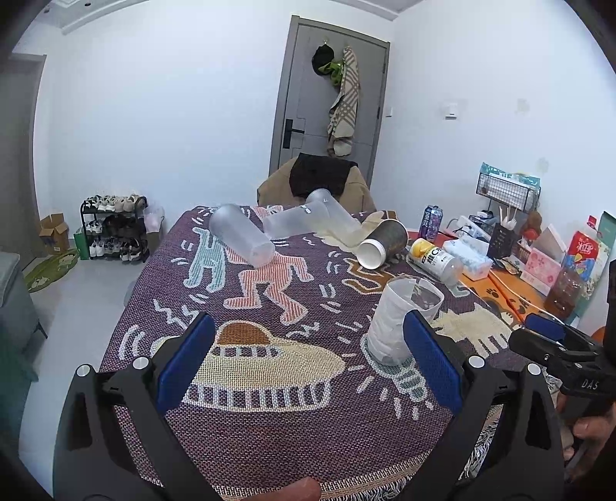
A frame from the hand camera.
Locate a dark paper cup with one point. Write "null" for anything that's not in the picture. (382,242)
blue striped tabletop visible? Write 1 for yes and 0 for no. 0
